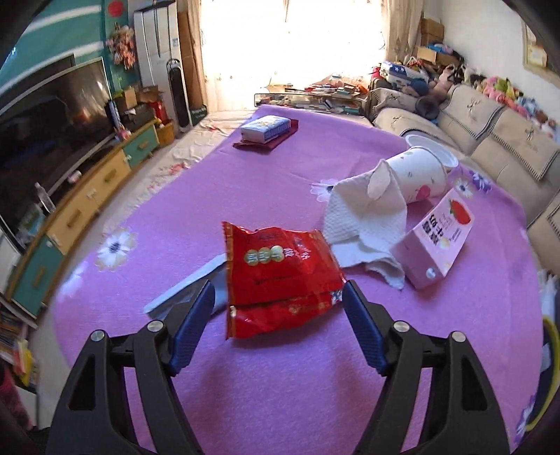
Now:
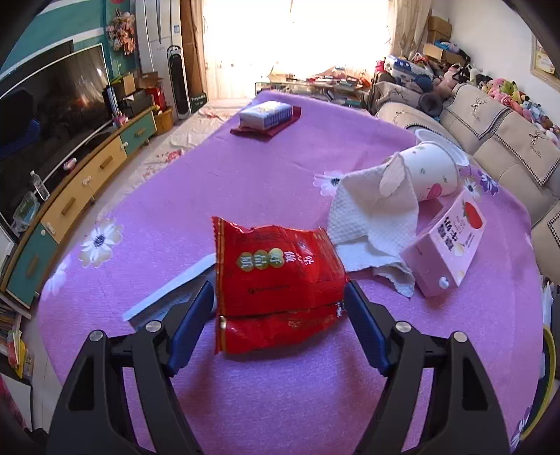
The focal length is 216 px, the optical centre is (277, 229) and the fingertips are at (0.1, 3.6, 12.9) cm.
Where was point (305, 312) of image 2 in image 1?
[303, 299]
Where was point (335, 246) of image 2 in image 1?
[330, 245]
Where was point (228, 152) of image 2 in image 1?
[231, 164]
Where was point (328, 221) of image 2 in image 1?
[323, 224]
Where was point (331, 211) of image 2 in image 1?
[326, 215]
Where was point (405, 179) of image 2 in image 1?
[391, 183]
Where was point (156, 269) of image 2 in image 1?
[170, 270]
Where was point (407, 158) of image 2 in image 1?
[394, 163]
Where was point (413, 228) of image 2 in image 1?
[403, 227]
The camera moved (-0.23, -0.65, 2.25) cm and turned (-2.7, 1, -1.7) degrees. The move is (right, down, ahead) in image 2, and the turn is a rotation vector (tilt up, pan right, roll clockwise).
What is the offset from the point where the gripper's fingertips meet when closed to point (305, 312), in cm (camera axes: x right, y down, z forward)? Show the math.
Same point in image 1: (303, 299)
Lens distortion: small
Corrected for the turn = (303, 299) rotated by (2.7, -1, 1.7) degrees = (297, 288)
Disparity in y = 288 − 312 = -24 px
Pixels from centre = 288 − 229 = 59 px
Depth = (focal length × move down − pixels from centre × move ahead) ÷ disparity = (216 × (-0.65) − 59 × 2.25) ÷ (-24) = (-140.4 − 132.75) ÷ (-24) = -273.15 ÷ (-24) = 11.4 cm
Right of the camera ≈ 1.5 cm
Down from the camera ≈ 4.7 cm
From the fingertips = (right, down, depth) − fingertips = (1.5, 4.7, 11.4) − (0.1, 3.6, 12.9) = (1.4, 1.1, -1.5) cm
Would the fingertips close on that exact spot? yes
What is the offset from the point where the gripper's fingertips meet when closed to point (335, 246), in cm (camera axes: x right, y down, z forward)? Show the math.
Same point in image 1: (330, 245)
Lens distortion: small
Corrected for the turn = (330, 245) rotated by (2.7, -1, 1.7) degrees = (326, 236)
Disparity in y = 236 − 246 = -10 px
Pixels from centre = 236 − 229 = 7 px
Depth = (focal length × move down − pixels from centre × move ahead) ÷ disparity = (216 × (-0.65) − 7 × 2.25) ÷ (-10) = (-140.4 − 15.75) ÷ (-10) = -156.15 ÷ (-10) = 15.6 cm
Right of the camera = (x − centre x) × depth ÷ focal length = (335 − 277) × 15.6 ÷ 216 = 4.2 cm
Down from the camera = (y − centre y) × depth ÷ focal length = (246 − 229) × 15.6 ÷ 216 = 1.2 cm
From the fingertips = (right, down, depth) − fingertips = (4.2, 1.2, 15.6) − (0.1, 3.6, 12.9) = (4.1, -2.4, 2.7) cm
Would the fingertips close on that exact spot? no
